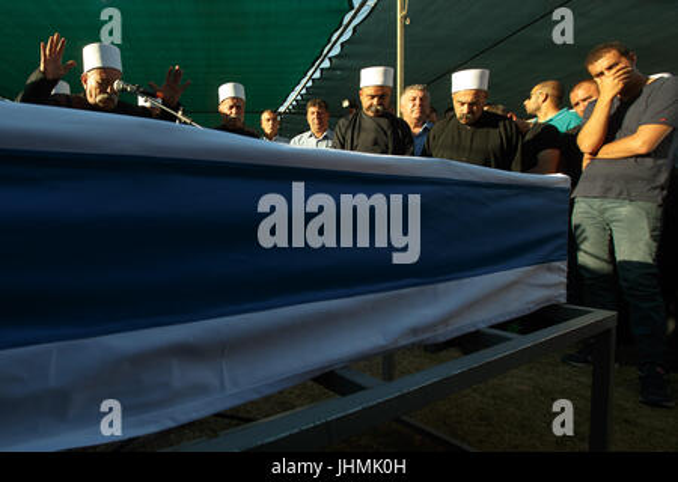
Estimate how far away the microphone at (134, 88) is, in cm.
146.8
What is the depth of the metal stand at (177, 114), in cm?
141.3
